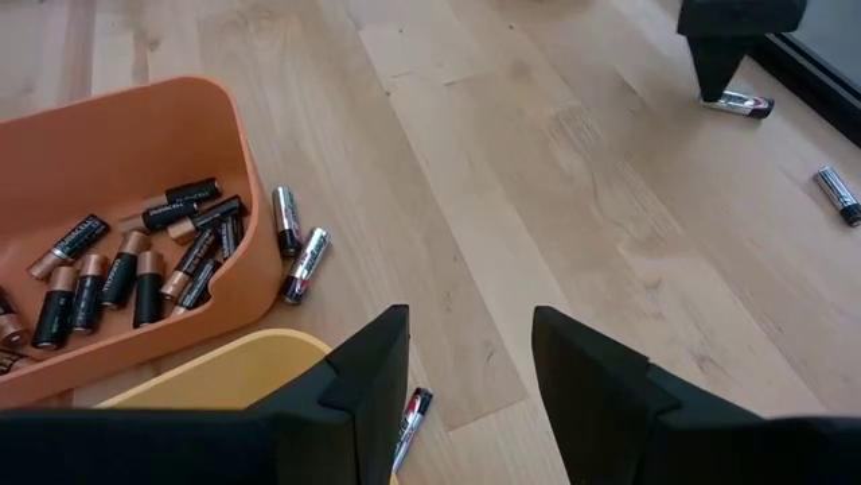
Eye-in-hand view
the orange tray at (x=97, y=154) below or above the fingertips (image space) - above
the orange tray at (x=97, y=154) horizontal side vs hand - left
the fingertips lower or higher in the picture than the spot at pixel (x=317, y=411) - higher
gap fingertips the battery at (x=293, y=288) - 17.8 cm
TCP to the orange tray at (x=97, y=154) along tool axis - 17.5 cm
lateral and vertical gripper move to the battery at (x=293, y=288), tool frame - 9.5 cm to the left and 6.1 cm down
